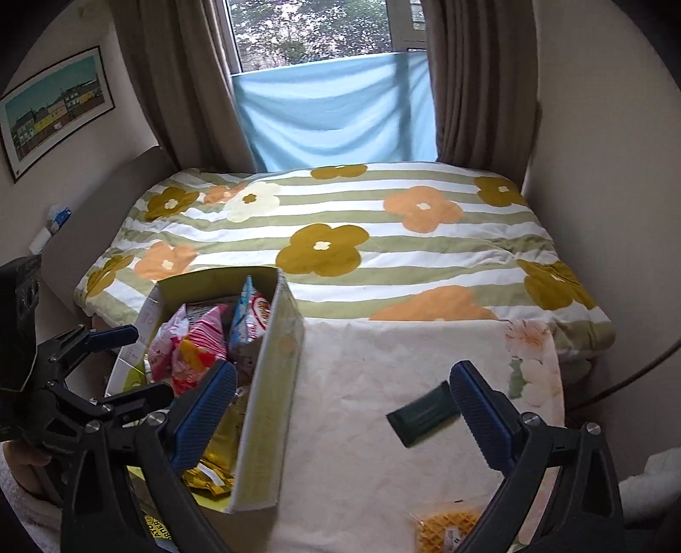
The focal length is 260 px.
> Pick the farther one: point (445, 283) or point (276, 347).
Point (445, 283)
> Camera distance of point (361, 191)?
97.6 cm
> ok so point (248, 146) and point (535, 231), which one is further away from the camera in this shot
Point (248, 146)
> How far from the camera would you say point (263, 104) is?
114.4 cm
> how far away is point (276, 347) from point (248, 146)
143.8 cm
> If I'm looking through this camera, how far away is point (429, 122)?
112.7 cm
